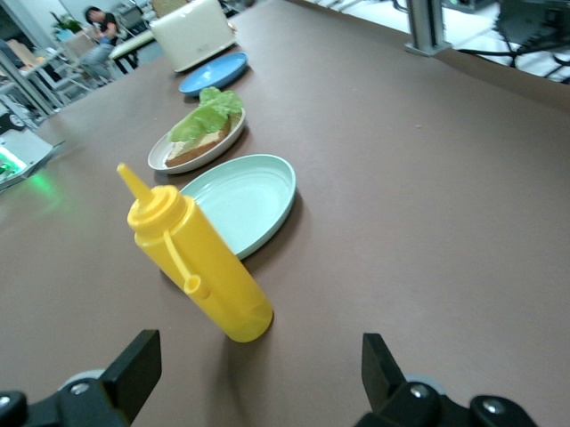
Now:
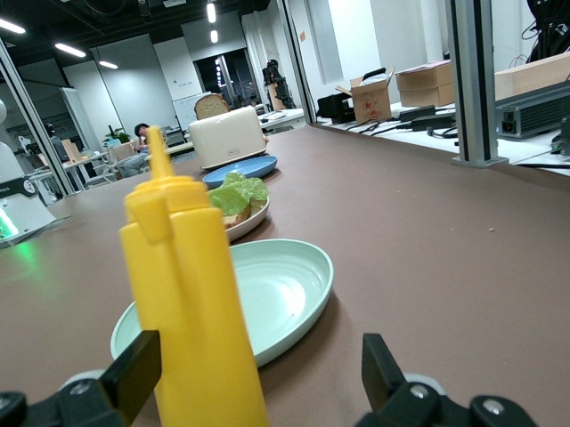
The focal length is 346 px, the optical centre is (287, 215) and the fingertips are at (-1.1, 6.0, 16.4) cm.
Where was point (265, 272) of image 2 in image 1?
[247, 182]
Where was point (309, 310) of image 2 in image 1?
[280, 210]
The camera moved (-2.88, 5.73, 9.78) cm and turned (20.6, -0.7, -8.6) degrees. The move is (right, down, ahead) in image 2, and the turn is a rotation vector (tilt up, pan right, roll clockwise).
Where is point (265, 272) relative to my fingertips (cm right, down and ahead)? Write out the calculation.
In image 1: (247, 182)
Lens distortion: small
Without the rotation = (247, 182) rotated by (-20.6, 0.7, 8.6) degrees = (246, 303)
Disparity in y = 303 - 272 = 31 px
Pixels from centre = 303 - 215 = 88 px
Depth = (focal length * move down - pixels from centre * move ahead) / disparity = (346 * 5.73 - 88 * 9.78) / 31 = (1982.58 - 860.64) / 31 = 1121.94 / 31 = 36.2 cm
Right of the camera = (x - centre x) * depth / focal length = (265 - 287) * 36.2 / 346 = -2.3 cm
Down from the camera = (y - centre y) * depth / focal length = (272 - 215) * 36.2 / 346 = 6.0 cm
Offset = (right, down, depth) - fingertips = (-2.3, 6.0, 36.2) - (-1.1, 6.0, 16.4) = (-1.2, 0.0, 19.8) cm
Between the fingers? no
